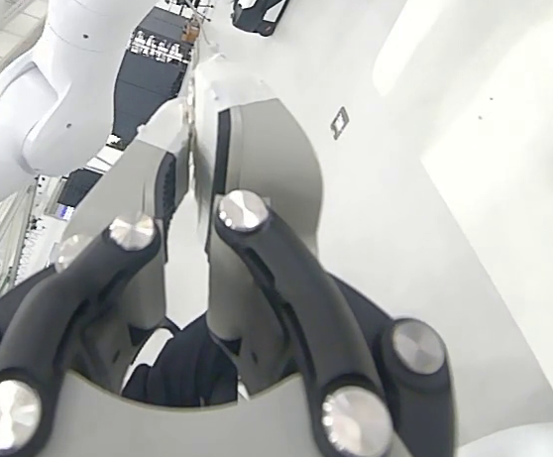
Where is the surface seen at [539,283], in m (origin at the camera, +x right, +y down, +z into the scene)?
(0.151, 0.027, 0.326)

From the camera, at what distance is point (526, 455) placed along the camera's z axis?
726 mm

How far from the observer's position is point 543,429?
74.2cm

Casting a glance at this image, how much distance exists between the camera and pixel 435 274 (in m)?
1.405

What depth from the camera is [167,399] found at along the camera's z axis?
1.163m

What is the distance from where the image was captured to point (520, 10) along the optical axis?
363mm

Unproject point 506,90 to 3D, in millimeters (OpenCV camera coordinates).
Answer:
(167, -101, 367)

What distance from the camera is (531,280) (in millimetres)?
331

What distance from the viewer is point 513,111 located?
0.359 metres

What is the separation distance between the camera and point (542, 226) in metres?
0.329

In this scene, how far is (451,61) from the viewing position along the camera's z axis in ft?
1.410
